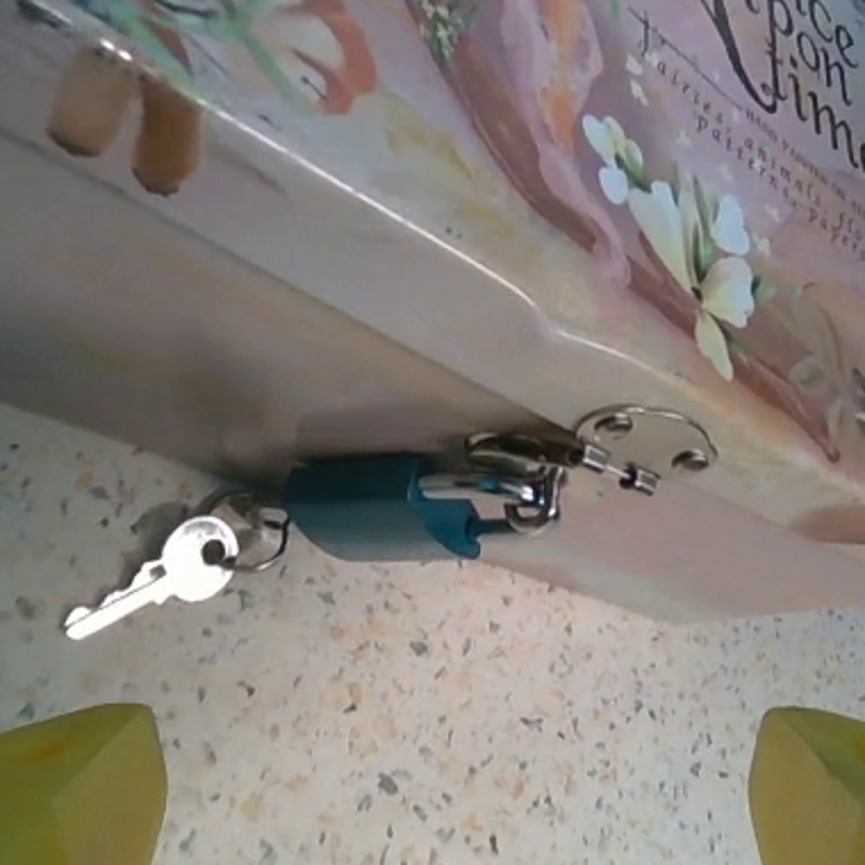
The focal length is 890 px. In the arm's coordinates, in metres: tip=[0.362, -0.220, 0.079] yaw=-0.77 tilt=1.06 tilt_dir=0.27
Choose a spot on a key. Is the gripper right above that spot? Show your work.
Key: at (160, 581)
Going straight down, the gripper lands at: (173, 762)
Gap right in the picture ≈ -0.007 m
Gap up in the picture ≈ 0.028 m
Picture right, in the arm's axes = (cos(yaw), sin(yaw)) = (cos(-0.77), sin(-0.77)) = (0.718, -0.696)
Picture up, in the arm's axes = (-sin(yaw), cos(yaw)) = (0.696, 0.718)
Move = gap right × picture right + gap up × picture up = -0.007 × (0.718, -0.696) + 0.028 × (0.696, 0.718) = (0.014, 0.025) m
Goal = tip + move = (0.362, -0.220) + (0.014, 0.025) = (0.376, -0.195) m
Length of the move = √(0.014² + 0.025²) = 0.029 m
Lined up (within 0.02 m)? 0.029 ≥ 0.02, so no
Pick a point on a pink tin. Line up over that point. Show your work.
Pink tin: at (627, 158)
Going straight down, the gripper lands at: (173, 762)
Gap right in the picture ≈ 0.012 m
Gap up in the picture ≈ 0.072 m
Picture right, in the arm's axes = (cos(yaw), sin(yaw)) = (cos(-0.77), sin(-0.77)) = (0.718, -0.696)
Picture up, in the arm's axes = (-sin(yaw), cos(yaw)) = (0.696, 0.718)
Move = gap right × picture right + gap up × picture up = 0.012 × (0.718, -0.696) + 0.072 × (0.696, 0.718) = (0.059, 0.043) m
Goal = tip + move = (0.362, -0.220) + (0.059, 0.043) = (0.421, -0.177) m
Length of the move = √(0.059² + 0.043²) = 0.073 m
Lined up before moving (within 0.02 m)? 0.073 ≥ 0.02, so no
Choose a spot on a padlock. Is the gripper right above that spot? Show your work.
Padlock: at (383, 508)
Going straight down, the gripper lands at: (173, 762)
Gap right in the picture ≈ 0.011 m
Gap up in the picture ≈ 0.036 m
Picture right, in the arm's axes = (cos(yaw), sin(yaw)) = (cos(-0.77), sin(-0.77)) = (0.718, -0.696)
Picture up, in the arm's axes = (-sin(yaw), cos(yaw)) = (0.696, 0.718)
Move = gap right × picture right + gap up × picture up = 0.011 × (0.718, -0.696) + 0.036 × (0.696, 0.718) = (0.033, 0.018) m
Goal = tip + move = (0.362, -0.220) + (0.033, 0.018) = (0.395, -0.202) m
Length of the move = √(0.033² + 0.018²) = 0.038 m
Lined up (within 0.02 m)? 0.038 ≥ 0.02, so no
